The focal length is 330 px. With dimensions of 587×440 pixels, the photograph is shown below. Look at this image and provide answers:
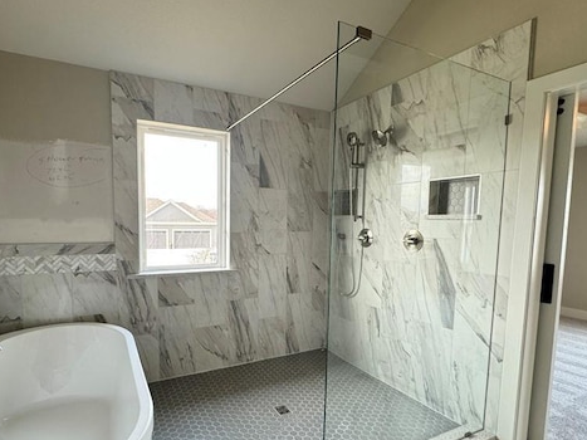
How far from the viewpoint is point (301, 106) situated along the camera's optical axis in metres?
3.25

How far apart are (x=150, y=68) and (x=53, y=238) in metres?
1.42

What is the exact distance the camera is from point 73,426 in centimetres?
169

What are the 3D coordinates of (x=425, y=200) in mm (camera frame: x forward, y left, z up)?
(2439, -880, 118)

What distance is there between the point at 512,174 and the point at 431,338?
1154 millimetres

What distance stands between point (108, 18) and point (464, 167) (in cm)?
242

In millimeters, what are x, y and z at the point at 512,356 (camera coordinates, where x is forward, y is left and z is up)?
(1970, -1200, -773)

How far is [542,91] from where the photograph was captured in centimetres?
192

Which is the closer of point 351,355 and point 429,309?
point 429,309

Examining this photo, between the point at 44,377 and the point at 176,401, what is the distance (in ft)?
2.91

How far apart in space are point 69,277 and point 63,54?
1.53m

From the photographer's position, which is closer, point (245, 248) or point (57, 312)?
point (57, 312)

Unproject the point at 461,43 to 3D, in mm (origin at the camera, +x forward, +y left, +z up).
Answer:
(2326, -1014, 1078)

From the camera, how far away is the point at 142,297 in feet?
8.00

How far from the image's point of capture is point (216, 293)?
2790 mm

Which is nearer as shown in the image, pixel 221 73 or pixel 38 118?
pixel 38 118

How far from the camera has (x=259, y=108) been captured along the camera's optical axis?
9.08 feet

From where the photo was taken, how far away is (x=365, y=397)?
241cm

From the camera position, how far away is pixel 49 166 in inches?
83.9

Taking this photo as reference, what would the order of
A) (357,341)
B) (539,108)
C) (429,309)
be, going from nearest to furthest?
1. (539,108)
2. (429,309)
3. (357,341)

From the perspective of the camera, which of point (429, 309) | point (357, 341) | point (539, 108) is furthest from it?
point (357, 341)

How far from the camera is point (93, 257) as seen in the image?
226cm

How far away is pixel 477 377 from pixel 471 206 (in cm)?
106
